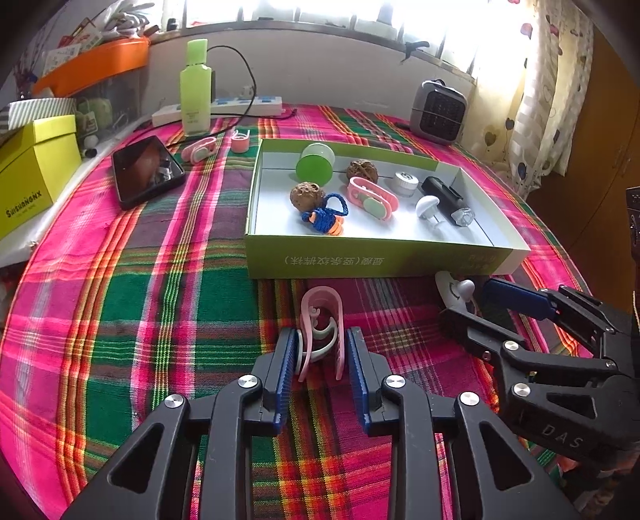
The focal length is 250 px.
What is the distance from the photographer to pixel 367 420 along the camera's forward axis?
0.217 feet

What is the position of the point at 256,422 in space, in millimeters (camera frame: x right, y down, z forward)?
(-20, 46, 64)

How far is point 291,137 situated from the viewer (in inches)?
12.01

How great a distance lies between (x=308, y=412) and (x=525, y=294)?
161mm

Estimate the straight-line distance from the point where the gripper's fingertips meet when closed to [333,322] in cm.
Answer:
1.2

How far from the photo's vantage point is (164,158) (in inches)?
8.61

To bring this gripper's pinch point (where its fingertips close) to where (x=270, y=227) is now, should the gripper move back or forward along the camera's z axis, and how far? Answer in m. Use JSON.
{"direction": "forward", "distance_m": 0.047}

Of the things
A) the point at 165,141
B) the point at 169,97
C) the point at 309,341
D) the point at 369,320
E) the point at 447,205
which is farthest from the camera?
the point at 169,97

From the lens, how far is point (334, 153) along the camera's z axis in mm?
232

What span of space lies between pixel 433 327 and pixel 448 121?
1.540 ft

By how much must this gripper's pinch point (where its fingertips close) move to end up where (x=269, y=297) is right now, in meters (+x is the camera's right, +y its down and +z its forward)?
(-0.030, -0.020, 0.013)

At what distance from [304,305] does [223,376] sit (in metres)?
0.06

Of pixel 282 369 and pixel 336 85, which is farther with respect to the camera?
pixel 336 85

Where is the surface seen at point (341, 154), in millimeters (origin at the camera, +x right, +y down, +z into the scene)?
(22, -122, 234)

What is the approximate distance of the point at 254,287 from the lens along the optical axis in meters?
0.15

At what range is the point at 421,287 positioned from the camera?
0.17m

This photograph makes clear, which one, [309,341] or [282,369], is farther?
[309,341]

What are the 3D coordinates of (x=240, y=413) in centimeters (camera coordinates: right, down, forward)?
(-2.4, 4.2, 6.3)

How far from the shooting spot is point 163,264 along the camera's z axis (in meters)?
0.15

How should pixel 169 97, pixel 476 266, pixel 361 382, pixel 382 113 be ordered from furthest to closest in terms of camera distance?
pixel 382 113, pixel 169 97, pixel 476 266, pixel 361 382

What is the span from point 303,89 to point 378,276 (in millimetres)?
583

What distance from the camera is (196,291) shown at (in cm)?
13.8

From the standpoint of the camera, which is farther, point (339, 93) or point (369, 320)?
point (339, 93)

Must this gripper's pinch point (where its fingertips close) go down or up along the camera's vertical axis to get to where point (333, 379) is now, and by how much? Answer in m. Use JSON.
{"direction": "down", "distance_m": 0.020}

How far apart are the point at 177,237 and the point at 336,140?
262 millimetres

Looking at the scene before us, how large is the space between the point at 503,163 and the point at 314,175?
0.80 meters

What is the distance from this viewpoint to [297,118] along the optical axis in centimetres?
38.2
